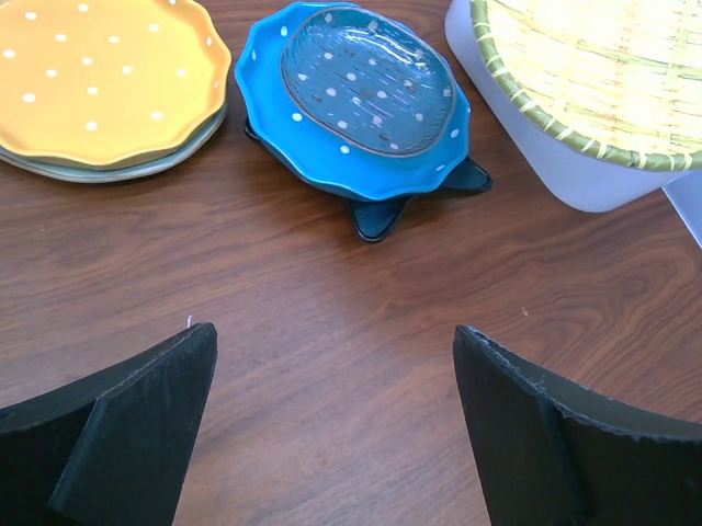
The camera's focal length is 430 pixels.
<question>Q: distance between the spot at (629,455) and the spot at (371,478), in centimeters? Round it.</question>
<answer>28 cm.</answer>
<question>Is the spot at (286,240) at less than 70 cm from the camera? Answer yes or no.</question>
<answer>Yes.</answer>
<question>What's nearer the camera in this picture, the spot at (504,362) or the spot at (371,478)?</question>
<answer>The spot at (504,362).</answer>
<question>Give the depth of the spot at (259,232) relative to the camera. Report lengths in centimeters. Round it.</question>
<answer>34 cm.</answer>
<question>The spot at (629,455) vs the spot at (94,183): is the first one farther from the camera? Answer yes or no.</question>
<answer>No.</answer>
